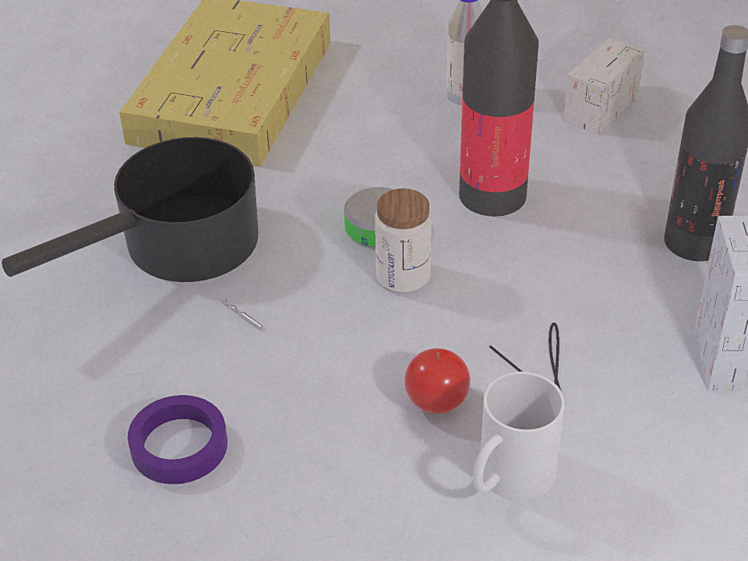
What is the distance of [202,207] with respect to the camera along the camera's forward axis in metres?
1.675

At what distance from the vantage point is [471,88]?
1547 millimetres

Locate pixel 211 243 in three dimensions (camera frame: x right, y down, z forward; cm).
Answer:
(-19.3, -4.4, 154.3)

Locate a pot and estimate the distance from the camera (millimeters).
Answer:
[172,195], 1684 millimeters

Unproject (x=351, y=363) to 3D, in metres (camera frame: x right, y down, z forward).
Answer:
(-0.025, 0.094, 1.472)

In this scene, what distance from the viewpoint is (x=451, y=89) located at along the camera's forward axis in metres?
1.830

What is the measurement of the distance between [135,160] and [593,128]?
623 millimetres

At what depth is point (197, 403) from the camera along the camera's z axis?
4.590 ft

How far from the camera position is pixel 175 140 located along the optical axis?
5.355ft

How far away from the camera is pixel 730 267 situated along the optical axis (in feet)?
4.369

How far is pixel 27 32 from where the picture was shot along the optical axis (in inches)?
78.80

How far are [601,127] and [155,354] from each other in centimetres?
69.9

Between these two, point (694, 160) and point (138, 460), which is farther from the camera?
point (694, 160)

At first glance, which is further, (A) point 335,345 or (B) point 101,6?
(B) point 101,6

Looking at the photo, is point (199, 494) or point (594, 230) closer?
point (199, 494)

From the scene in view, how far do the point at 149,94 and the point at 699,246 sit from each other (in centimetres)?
76.1

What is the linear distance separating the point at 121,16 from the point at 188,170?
481mm

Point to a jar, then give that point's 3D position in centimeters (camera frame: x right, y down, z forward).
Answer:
(403, 240), at (3.4, -4.6, 149.3)

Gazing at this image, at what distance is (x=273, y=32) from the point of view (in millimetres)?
1886
